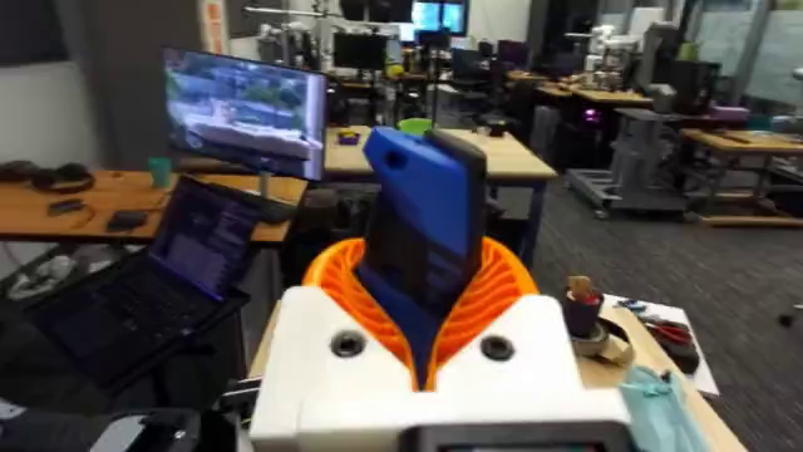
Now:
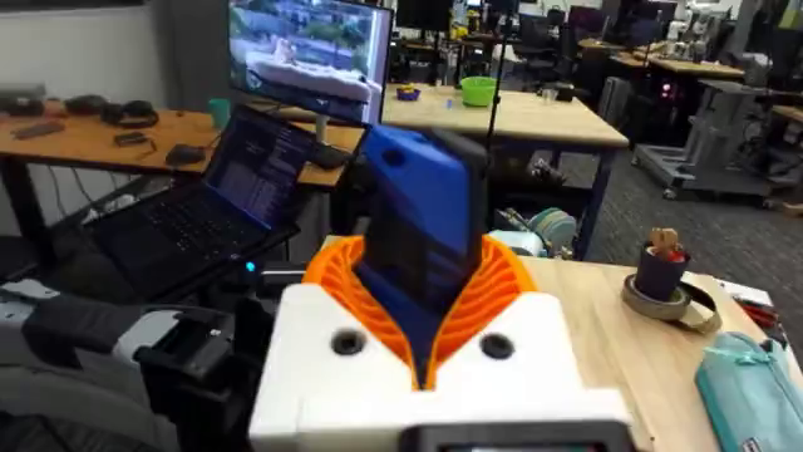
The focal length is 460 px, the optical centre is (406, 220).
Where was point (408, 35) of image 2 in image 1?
[346, 74]
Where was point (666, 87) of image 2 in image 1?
[590, 112]
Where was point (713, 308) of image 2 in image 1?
[627, 341]
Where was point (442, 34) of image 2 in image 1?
[378, 72]
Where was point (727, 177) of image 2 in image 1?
[649, 195]
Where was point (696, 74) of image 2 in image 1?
[613, 103]
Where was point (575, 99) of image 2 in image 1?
[506, 134]
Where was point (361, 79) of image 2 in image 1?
[302, 138]
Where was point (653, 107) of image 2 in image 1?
[578, 134]
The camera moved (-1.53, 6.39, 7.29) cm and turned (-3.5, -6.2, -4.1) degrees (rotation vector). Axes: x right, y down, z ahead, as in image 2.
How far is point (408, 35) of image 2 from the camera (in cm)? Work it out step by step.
Match in image 1: (346, 74)
Lens distortion: small
With the camera's turn undone = (346, 74) rotated by (3.5, 6.2, 4.1) degrees = (407, 41)
Disparity in y = 41 - 35 = 6 px, too small to triangulate
Depth by eye ~ 566.0 cm
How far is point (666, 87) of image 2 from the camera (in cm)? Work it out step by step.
Match in image 1: (590, 112)
Lens distortion: small
With the camera's turn undone = (590, 112) rotated by (3.5, 6.2, 4.1) degrees = (663, 92)
Disparity in y = 92 - 87 = 5 px, too small to triangulate
Depth by eye ~ 466.3 cm
